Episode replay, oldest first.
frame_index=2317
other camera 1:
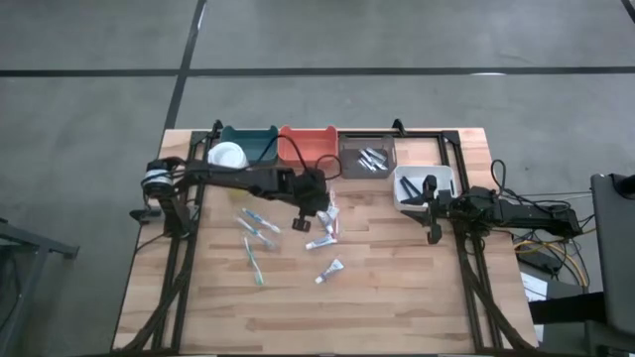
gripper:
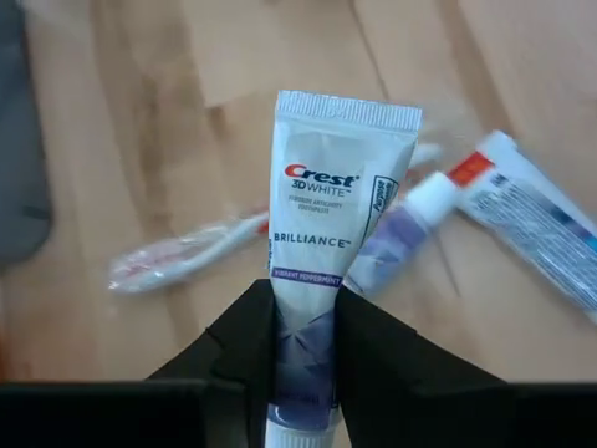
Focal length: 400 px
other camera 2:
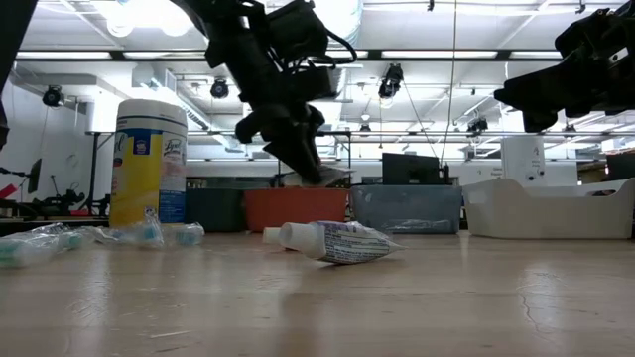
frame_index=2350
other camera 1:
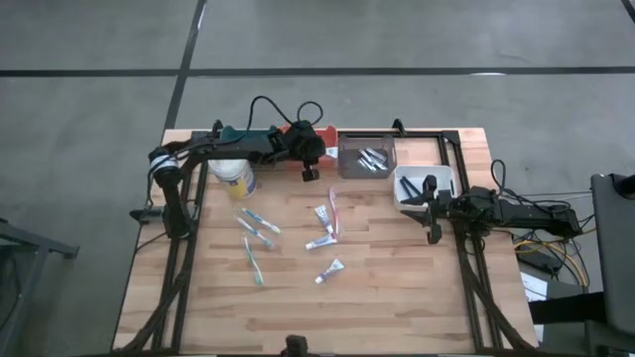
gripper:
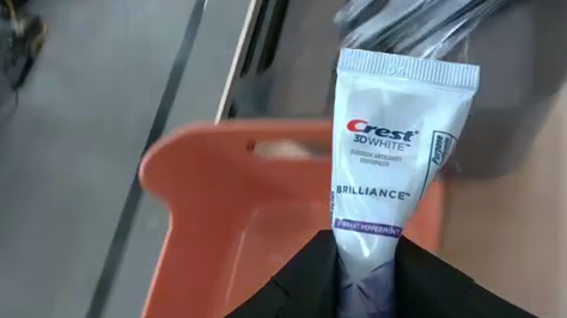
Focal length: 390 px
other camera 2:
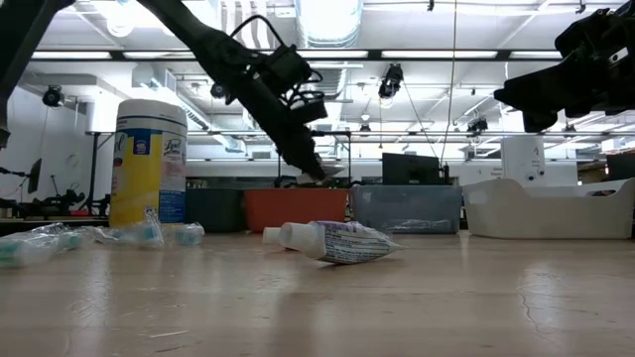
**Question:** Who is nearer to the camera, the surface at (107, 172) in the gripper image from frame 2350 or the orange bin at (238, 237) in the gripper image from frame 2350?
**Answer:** the orange bin at (238, 237) in the gripper image from frame 2350

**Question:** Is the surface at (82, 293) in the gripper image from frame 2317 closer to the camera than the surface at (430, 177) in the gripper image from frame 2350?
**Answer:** no

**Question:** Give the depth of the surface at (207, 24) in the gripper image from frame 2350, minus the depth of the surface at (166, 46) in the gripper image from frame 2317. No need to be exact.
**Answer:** 61 inches

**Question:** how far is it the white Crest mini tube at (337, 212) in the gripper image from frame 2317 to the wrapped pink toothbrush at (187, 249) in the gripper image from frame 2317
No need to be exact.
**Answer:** about 5 inches

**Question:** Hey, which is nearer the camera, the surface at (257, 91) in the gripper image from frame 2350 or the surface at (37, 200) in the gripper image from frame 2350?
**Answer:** the surface at (257, 91) in the gripper image from frame 2350

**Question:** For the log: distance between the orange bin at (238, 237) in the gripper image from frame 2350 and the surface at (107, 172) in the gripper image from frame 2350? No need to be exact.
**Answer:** about 63 inches

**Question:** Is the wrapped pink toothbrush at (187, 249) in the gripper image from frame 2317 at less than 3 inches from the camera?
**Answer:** no

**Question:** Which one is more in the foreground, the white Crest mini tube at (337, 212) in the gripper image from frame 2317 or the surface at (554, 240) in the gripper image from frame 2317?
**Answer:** the white Crest mini tube at (337, 212) in the gripper image from frame 2317

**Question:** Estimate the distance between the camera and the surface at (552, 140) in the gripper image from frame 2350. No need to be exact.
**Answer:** about 7 inches

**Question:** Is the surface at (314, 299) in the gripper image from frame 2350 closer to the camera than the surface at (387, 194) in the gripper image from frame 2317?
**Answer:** yes

